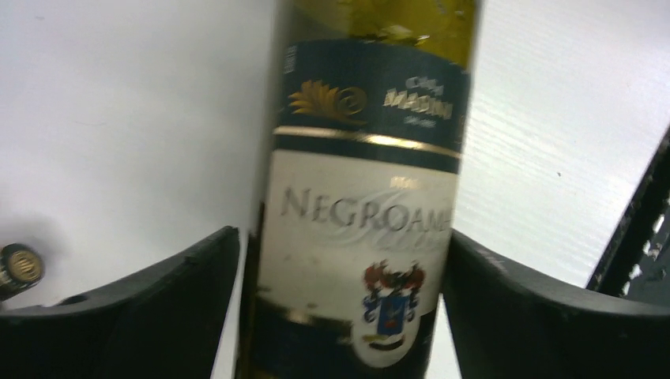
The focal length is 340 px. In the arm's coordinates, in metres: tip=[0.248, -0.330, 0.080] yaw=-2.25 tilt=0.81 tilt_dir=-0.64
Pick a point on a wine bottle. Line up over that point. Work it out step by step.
Wine bottle: pixel (350, 236)
Going straight down, the gripper lands at: (336, 233)
Offset right in the image ≈ 0.007 m
Offset up in the image ≈ 0.009 m
Image right, in the arm's axes = (cos(yaw), sin(yaw)) = (cos(-2.25), sin(-2.25)) = (-0.628, -0.778)
Image up, in the arm's axes = (-sin(yaw), cos(yaw)) = (0.778, -0.628)
Move = offset right × image right + offset up × image up = 0.007 × (-0.628, -0.778) + 0.009 × (0.778, -0.628) = (0.003, -0.011) m
Target = tip + move = (0.248, -0.330) + (0.003, -0.011) = (0.251, -0.341) m
Length of the move = √(0.003² + (-0.011)²) = 0.011 m
Lined up before the move (within 0.02 m)? 0.011 < 0.02, so yes
